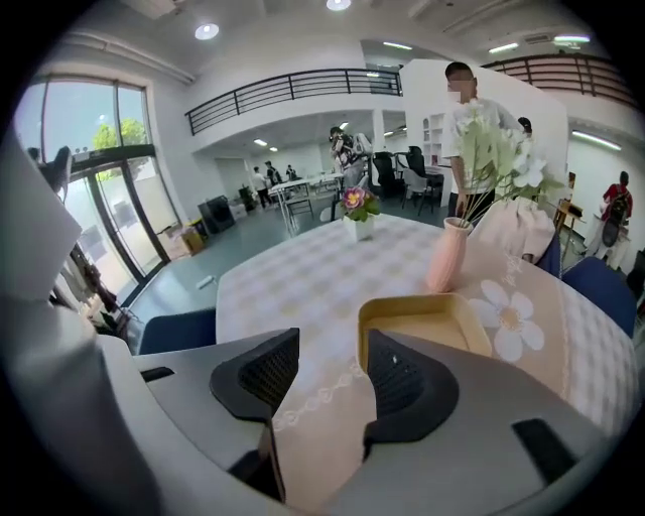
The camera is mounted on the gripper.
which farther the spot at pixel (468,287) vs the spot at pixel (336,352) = the spot at pixel (468,287)
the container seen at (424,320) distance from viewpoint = 0.195 m
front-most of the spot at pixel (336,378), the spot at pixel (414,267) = the spot at pixel (336,378)
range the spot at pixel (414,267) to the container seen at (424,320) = 0.137 m
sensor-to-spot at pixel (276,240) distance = 2.521 m
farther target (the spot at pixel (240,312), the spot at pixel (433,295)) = the spot at pixel (240,312)
